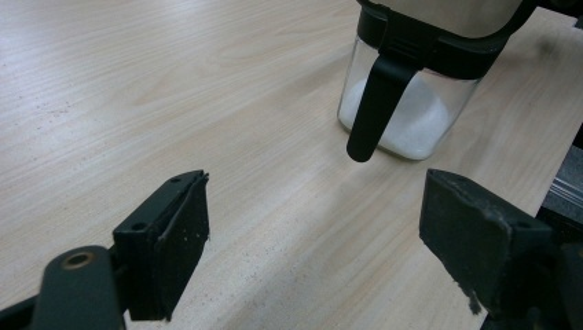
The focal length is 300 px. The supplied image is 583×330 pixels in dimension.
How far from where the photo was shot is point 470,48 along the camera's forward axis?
13.7 cm

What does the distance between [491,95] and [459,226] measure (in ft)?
0.794

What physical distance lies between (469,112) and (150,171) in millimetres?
246

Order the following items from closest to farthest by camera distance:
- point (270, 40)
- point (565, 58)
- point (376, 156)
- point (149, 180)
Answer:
point (149, 180) < point (376, 156) < point (270, 40) < point (565, 58)

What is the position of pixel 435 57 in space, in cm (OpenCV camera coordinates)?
(6.9, -5.2, 14.3)

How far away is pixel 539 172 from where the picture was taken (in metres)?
0.206

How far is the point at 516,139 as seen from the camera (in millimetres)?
227

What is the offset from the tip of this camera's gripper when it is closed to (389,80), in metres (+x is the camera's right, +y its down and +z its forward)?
(0.036, -0.047, 0.026)

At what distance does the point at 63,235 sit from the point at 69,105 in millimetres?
107

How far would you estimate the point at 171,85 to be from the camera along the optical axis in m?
0.232

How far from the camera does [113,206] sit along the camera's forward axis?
160 millimetres

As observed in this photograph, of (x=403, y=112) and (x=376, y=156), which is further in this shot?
(x=376, y=156)

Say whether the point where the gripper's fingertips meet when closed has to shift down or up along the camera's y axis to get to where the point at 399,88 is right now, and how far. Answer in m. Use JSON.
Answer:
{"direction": "up", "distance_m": 0.043}

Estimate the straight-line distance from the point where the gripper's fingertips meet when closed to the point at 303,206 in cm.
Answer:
6.0

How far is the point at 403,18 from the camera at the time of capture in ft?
0.421

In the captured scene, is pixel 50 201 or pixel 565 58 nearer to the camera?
pixel 50 201

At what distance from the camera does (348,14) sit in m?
0.349

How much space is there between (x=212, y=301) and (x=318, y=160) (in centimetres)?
10.4

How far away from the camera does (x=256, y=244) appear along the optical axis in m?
0.154

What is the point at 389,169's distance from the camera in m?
0.196

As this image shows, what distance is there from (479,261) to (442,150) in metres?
0.157

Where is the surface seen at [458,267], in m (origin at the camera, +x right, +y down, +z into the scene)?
(0.045, 0.027, 0.079)

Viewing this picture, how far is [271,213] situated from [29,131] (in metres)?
0.165

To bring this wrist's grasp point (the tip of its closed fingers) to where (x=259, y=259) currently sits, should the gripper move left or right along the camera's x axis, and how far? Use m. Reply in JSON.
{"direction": "left", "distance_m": 0.026}

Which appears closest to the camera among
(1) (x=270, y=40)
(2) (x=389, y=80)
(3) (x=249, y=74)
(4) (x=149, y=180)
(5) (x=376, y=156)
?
(2) (x=389, y=80)

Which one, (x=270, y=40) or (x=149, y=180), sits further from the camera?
(x=270, y=40)

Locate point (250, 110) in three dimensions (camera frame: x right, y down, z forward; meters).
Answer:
(-0.030, -0.040, 0.222)
